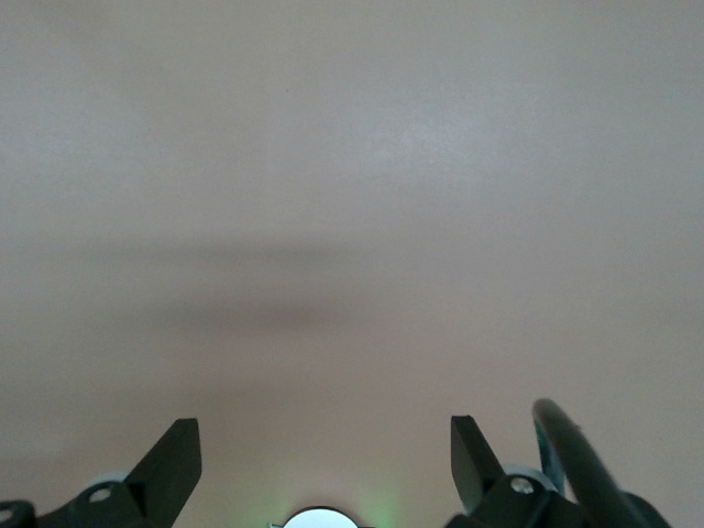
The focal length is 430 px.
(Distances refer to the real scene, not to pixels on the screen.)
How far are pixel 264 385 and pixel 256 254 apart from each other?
0.213 metres

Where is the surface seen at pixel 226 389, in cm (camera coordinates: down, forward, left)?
(20.1, 68.7, 20.8)

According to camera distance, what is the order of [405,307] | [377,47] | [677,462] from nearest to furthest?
[377,47]
[405,307]
[677,462]

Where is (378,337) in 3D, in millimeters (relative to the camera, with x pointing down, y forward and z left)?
(112, 668, -38)

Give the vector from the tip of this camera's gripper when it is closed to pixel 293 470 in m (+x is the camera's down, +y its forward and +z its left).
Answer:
(0.285, 0.549, 0.093)

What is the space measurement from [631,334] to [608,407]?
0.126 metres

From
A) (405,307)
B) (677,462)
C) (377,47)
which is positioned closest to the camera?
(377,47)

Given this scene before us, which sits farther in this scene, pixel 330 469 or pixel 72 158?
pixel 330 469

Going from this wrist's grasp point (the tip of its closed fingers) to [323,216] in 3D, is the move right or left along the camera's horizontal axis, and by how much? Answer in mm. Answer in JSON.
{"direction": "left", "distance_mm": 35}

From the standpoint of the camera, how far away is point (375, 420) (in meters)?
0.695

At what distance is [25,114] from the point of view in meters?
0.610

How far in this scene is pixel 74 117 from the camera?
24.04 inches

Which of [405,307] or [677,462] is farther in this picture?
[677,462]

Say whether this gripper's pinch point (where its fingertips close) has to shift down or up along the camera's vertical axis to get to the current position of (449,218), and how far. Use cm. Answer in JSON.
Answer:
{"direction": "up", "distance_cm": 13.0}

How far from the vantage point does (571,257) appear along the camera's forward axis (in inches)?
25.30

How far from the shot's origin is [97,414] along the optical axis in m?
0.696

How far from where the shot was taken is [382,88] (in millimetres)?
600

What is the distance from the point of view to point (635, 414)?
68.9 centimetres

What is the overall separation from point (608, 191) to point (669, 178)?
0.293 feet

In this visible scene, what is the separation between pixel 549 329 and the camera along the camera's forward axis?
0.664 metres

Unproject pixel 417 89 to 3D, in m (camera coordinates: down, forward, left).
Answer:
(-0.249, 0.600, -0.089)

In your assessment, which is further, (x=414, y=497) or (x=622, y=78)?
(x=414, y=497)

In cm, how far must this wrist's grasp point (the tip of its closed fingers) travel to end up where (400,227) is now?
49.3

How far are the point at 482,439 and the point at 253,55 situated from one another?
1.998ft

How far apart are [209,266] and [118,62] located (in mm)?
316

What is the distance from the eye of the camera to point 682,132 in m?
0.607

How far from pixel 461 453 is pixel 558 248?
58.2 centimetres
